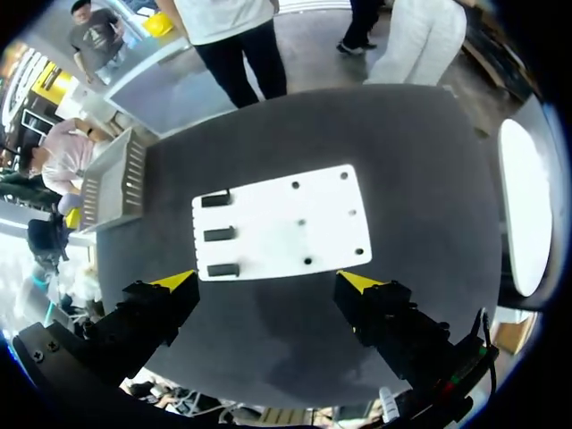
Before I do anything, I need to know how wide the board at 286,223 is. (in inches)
Approx. 6.2 in
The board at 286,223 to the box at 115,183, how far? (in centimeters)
Approx. 55.7 cm
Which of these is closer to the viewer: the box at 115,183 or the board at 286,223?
The board
